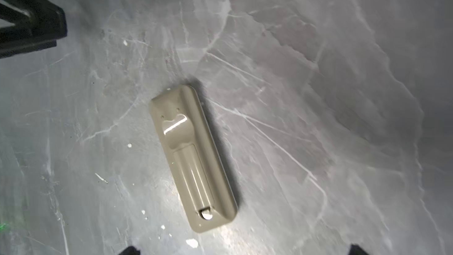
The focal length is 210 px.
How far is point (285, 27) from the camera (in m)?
0.20
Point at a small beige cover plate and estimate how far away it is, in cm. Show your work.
Location: (206, 193)
Opposite edges: (168, 91), (217, 226)
Span in pixels = sqrt((217 - 168)^2 + (226 - 91)^2) = 144 px
Actual span ≈ 12.9 cm
Distance from the camera = focal length * actual span / span in pixels = 210 * 12.9 / 144 = 18.8 cm
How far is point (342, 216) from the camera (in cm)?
19.1
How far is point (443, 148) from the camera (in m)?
0.17
